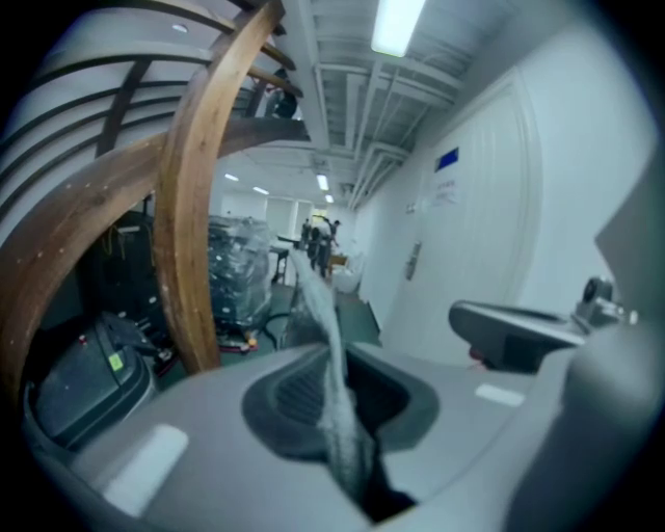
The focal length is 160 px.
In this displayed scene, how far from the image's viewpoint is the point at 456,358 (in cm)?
58.4

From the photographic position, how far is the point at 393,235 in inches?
75.25

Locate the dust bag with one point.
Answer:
(330, 373)

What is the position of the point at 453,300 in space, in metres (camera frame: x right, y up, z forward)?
(0.653, -0.181, 0.719)

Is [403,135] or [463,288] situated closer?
[463,288]

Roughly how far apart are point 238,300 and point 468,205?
161.6 centimetres

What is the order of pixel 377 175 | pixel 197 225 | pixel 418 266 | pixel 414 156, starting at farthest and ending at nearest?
pixel 377 175 → pixel 414 156 → pixel 418 266 → pixel 197 225

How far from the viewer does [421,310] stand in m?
1.006

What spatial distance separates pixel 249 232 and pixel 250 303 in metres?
0.560

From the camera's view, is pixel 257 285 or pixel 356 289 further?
pixel 356 289

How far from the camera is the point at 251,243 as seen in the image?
1.052m

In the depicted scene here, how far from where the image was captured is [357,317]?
6.889 feet

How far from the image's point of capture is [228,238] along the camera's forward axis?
34.34 inches

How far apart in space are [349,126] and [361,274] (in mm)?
2767

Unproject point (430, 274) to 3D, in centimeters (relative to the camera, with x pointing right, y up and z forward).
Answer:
(67.4, -5.1, 98.1)

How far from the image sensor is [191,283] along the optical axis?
456mm

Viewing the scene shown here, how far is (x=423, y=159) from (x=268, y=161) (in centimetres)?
347.5

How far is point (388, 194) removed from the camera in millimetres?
2414
